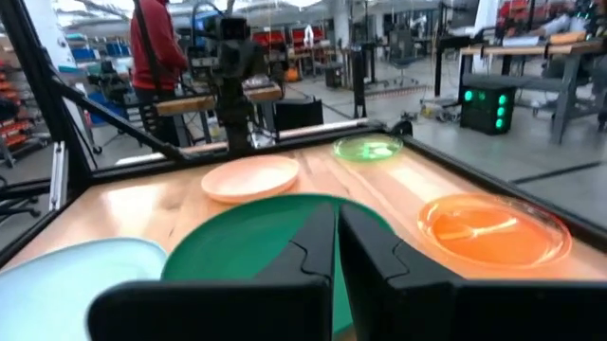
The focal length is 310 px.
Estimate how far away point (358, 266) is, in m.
0.08
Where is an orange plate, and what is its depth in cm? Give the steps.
Location: (253, 178)
Edge pixels: (204, 190), (298, 166)
Span in the image = √((298 - 204)² + (190 - 166)²) = 97 px
Actual span ≈ 18.6 cm
Depth = focal length × actual span / span in the image = 310 × 18.6 / 97 = 59.4 cm
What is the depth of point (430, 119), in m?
4.16
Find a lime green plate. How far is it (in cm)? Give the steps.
Location: (374, 147)
Edge pixels: (334, 151), (402, 144)
Span in the image = √((402 - 334)² + (151 - 144)²) = 68 px
Actual span ≈ 15.6 cm
Depth = focal length × actual span / span in the image = 310 × 15.6 / 68 = 71.1 cm
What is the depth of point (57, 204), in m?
0.56
